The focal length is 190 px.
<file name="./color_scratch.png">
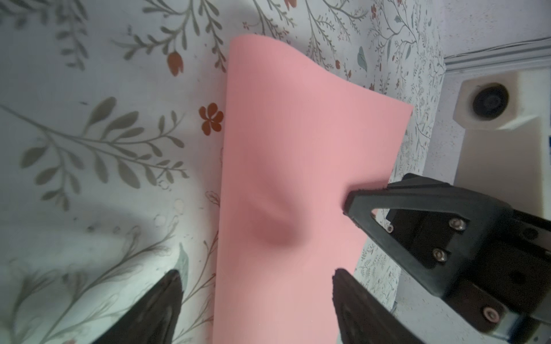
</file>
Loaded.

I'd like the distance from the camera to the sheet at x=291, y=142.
~10.8 cm.

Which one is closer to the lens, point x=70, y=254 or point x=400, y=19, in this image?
Point x=70, y=254.

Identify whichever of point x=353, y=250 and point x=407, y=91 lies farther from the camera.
Point x=407, y=91.

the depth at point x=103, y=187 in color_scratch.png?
~8.6 cm.

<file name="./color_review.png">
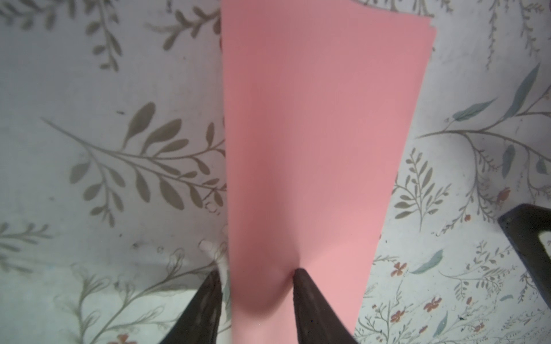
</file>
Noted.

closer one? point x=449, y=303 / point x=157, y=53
Point x=157, y=53.

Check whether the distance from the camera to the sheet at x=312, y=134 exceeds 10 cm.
Nope.

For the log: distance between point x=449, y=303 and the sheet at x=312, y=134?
~20.4 cm.

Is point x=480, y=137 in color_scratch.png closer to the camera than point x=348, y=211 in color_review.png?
Nope.

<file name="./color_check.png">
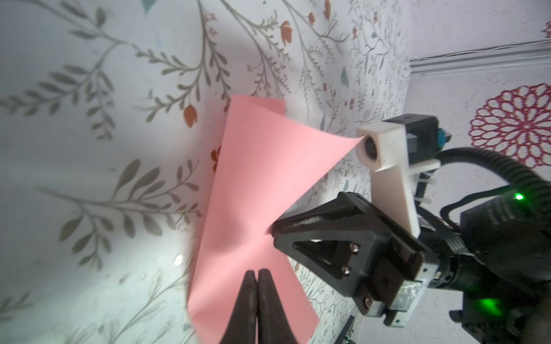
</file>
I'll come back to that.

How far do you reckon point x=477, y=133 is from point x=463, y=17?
~30.7 cm.

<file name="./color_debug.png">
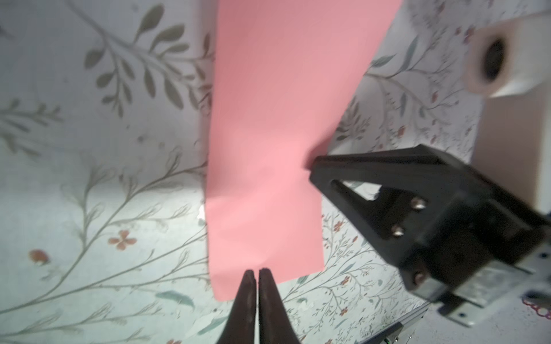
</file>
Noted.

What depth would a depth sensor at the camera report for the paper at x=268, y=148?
~12.8 cm.

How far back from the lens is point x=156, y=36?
~8.3 cm.

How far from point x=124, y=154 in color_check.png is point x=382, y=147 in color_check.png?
~15.8 cm.

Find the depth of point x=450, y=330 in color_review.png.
~18.2 cm.

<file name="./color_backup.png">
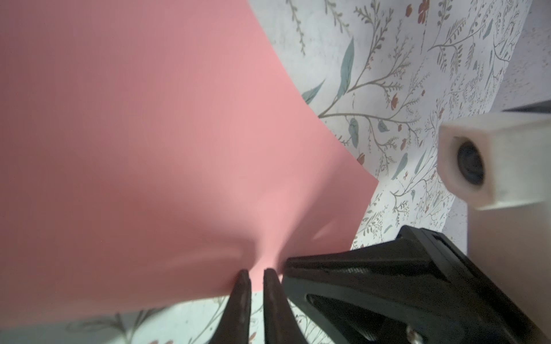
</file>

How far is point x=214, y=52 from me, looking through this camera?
~6.5 cm.

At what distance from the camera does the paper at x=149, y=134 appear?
~6.0 cm.

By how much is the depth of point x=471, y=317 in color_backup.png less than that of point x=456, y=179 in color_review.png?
3.8 cm.

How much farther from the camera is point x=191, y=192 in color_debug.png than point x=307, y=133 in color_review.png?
3.5 cm.

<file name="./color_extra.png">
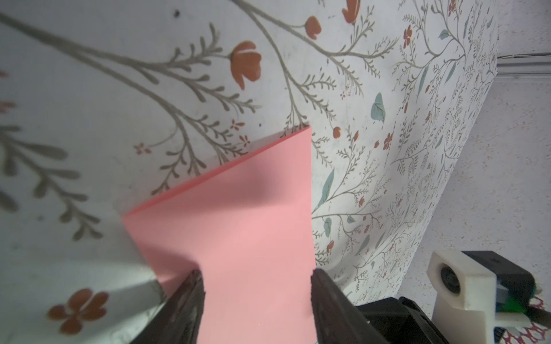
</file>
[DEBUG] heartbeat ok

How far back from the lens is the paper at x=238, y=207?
~9.6 cm.

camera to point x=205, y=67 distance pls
~6.9 cm.

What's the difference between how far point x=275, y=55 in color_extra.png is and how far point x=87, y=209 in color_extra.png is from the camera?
~2.4 cm.

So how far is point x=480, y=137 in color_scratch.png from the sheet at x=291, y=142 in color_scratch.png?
~13.5 cm.

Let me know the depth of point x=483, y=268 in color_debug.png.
~9.0 cm.

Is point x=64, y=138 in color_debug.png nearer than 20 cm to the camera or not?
Yep.

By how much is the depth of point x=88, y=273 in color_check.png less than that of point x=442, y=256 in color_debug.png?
2.8 cm.

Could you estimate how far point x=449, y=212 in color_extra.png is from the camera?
~54.7 cm.

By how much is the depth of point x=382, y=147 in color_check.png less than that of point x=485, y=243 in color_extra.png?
35.7 cm.

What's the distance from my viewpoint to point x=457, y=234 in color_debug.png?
~10.5 cm.

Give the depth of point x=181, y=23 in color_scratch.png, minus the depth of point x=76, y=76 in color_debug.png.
2.0 cm.

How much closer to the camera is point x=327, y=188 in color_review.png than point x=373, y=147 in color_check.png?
5.7 cm.

